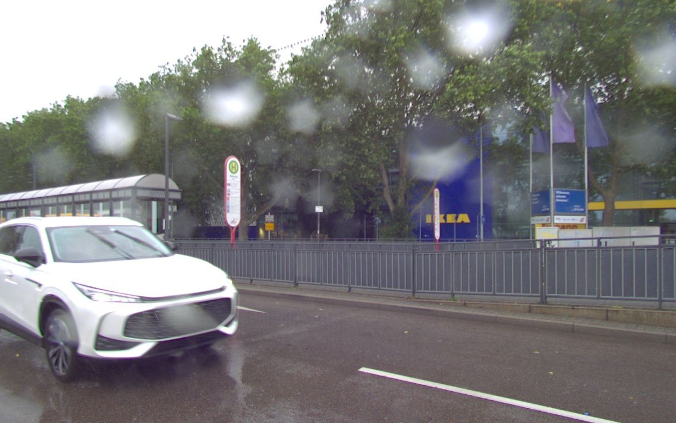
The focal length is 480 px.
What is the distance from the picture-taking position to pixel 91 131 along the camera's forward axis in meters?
51.4

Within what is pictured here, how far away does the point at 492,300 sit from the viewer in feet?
25.8

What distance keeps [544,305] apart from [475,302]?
1002mm

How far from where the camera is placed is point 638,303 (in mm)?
6826

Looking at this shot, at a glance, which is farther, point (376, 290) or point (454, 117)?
point (454, 117)

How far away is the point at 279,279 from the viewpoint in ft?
34.8

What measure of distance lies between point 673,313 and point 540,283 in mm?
1605

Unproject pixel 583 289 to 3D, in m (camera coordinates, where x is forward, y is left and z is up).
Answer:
(7.12, -3.50, -1.09)

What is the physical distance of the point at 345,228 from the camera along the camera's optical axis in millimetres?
59990

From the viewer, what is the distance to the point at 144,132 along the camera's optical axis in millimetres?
43075

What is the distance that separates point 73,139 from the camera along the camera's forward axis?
49938 millimetres

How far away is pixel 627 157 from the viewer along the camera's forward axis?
31217 mm

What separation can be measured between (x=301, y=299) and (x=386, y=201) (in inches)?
1097

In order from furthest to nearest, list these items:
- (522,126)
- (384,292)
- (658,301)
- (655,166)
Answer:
1. (655,166)
2. (522,126)
3. (384,292)
4. (658,301)

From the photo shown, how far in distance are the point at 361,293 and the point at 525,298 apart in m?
2.90

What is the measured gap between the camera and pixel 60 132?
55454 millimetres

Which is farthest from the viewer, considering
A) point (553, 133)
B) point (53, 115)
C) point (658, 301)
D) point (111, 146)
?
point (53, 115)

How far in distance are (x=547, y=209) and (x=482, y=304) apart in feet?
84.3

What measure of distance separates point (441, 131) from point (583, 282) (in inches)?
1137

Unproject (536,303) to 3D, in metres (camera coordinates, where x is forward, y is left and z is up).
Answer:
(7.35, -2.95, -1.33)

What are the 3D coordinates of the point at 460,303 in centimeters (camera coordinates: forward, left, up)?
(797, -199, -146)

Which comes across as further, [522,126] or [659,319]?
[522,126]

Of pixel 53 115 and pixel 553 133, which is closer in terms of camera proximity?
pixel 553 133
